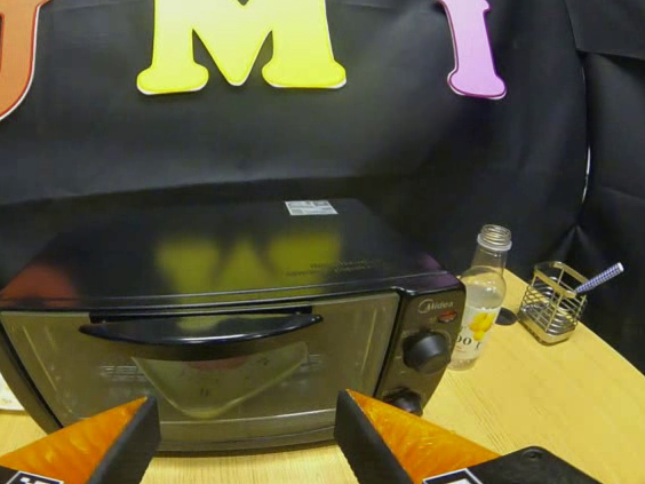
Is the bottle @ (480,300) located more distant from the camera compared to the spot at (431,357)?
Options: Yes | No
Yes
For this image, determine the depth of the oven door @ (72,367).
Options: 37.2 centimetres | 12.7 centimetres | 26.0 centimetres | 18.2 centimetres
18.2 centimetres
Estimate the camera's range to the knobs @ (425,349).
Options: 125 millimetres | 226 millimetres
226 millimetres
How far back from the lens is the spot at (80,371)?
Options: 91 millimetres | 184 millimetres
184 millimetres
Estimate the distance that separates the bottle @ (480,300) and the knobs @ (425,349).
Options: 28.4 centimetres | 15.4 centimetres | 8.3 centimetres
15.4 centimetres
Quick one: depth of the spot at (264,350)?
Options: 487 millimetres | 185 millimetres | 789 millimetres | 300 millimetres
185 millimetres
